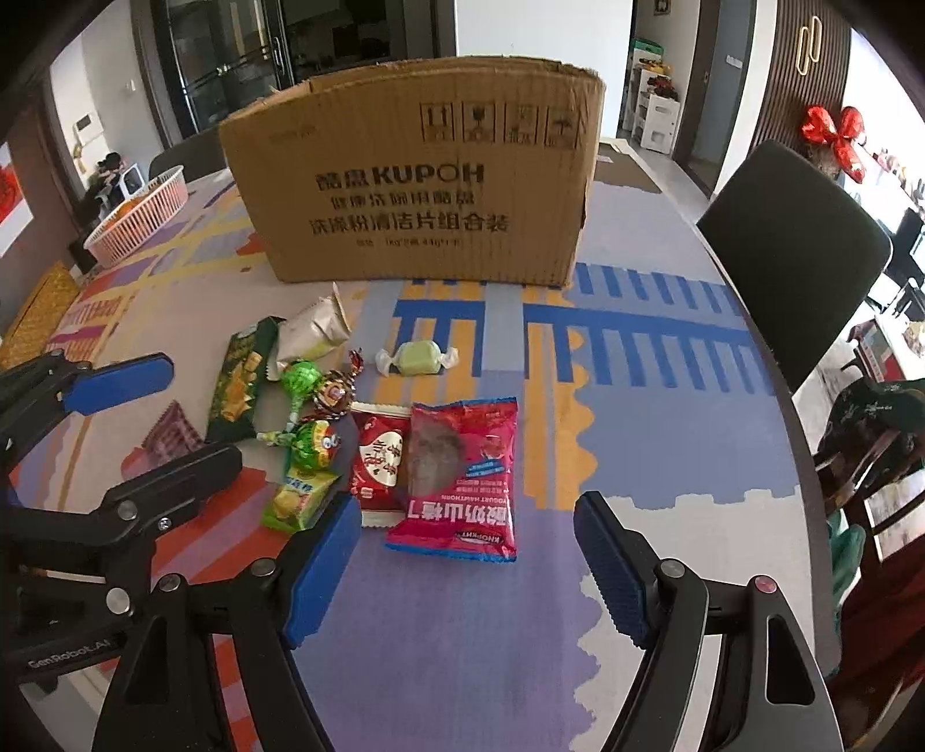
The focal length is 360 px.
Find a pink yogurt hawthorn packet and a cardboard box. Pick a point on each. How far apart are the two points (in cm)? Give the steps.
Pink yogurt hawthorn packet: at (461, 448), depth ≈ 16.7 cm
Cardboard box: at (451, 168), depth ≈ 17.0 cm
Offset across the image ≈ 15.2 cm
Depth offset = 17.0 − 16.7 = 0.3 cm
Distance = √(offset across the image² + depth offset²) = √(15.2² + 0.3²) = 15.2 cm
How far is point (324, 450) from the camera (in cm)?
16.4
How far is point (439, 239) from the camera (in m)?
0.217
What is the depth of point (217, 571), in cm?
14.5
